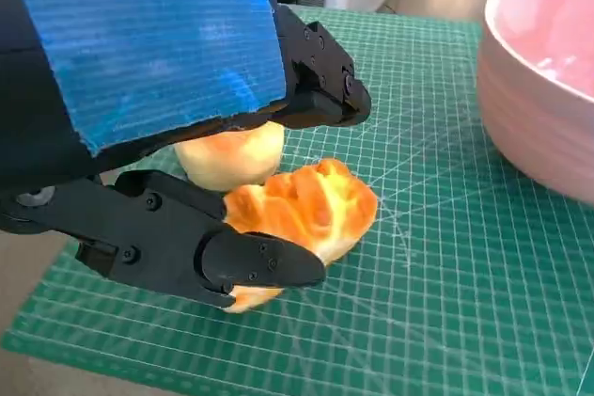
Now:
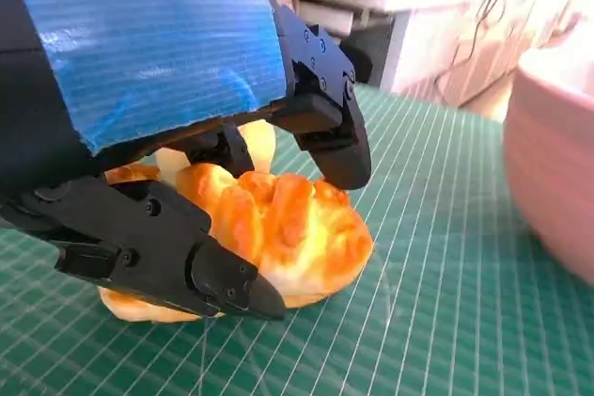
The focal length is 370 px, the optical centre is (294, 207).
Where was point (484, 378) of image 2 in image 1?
[482, 289]
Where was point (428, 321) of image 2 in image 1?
[436, 256]
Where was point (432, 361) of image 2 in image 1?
[445, 287]
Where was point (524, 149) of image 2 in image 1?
[496, 103]
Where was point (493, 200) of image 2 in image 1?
[469, 126]
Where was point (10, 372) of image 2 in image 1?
[169, 372]
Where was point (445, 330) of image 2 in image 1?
[450, 260]
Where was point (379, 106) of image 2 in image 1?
[349, 35]
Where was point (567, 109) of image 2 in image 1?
[528, 81]
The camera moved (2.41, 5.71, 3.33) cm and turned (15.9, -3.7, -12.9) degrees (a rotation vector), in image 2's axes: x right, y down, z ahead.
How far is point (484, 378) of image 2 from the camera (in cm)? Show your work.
Same point in image 1: (482, 289)
Lens distortion: small
Without the rotation = (482, 289) rotated by (-15.9, 3.7, 12.9) degrees = (500, 464)
Parallax in y = 464 - 378 = 86 px
Pixels from centre = 464 - 207 = 257 px
Depth = (focal length * move down - pixels from centre * move ahead) / parallax = (370 * 5.71 - 257 * 3.33) / 86 = (2112.7 - 855.81) / 86 = 1256.89 / 86 = 14.6 cm
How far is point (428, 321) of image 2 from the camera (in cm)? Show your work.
Same point in image 1: (436, 256)
Lens distortion: small
Without the rotation = (436, 256) rotated by (-15.9, 3.7, 12.9) degrees = (450, 408)
Parallax in y = 408 - 321 = 87 px
Pixels from centre = 408 - 207 = 201 px
Depth = (focal length * move down - pixels from centre * move ahead) / parallax = (370 * 5.71 - 201 * 3.33) / 87 = (2112.7 - 669.33) / 87 = 1443.37 / 87 = 16.6 cm
